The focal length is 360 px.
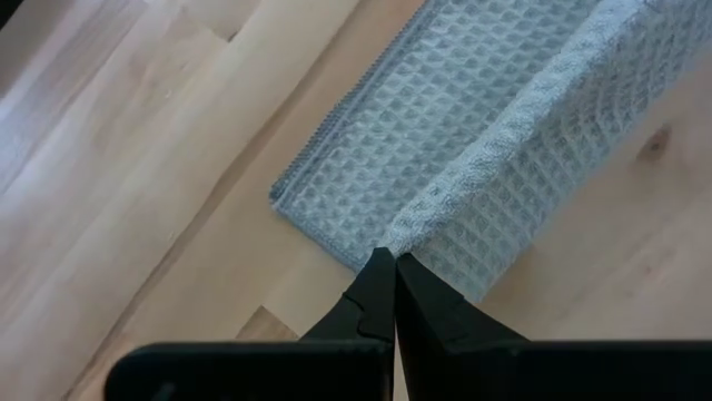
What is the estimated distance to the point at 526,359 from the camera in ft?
0.119

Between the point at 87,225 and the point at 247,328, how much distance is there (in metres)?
0.092

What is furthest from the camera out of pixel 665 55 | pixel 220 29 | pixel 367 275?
pixel 220 29

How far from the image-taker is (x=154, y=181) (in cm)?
17.0

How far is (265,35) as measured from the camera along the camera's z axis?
167mm

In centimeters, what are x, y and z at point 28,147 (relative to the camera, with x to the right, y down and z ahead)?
(-16.2, -2.8, 17.4)

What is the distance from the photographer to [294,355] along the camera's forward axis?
35 mm

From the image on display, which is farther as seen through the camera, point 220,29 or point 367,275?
point 220,29

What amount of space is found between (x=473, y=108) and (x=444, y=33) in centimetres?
3.6

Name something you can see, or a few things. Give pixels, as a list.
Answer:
- towel (488, 145)

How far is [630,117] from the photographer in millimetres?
144

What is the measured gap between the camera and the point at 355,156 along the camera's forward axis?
161 mm

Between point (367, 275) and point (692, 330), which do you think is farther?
point (692, 330)

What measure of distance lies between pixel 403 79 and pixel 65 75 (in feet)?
0.538

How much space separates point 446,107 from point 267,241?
0.100 m

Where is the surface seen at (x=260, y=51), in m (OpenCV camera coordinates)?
(-0.046, -0.071, 0.167)

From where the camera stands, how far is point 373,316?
67 millimetres

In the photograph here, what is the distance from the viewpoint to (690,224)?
15.2 centimetres
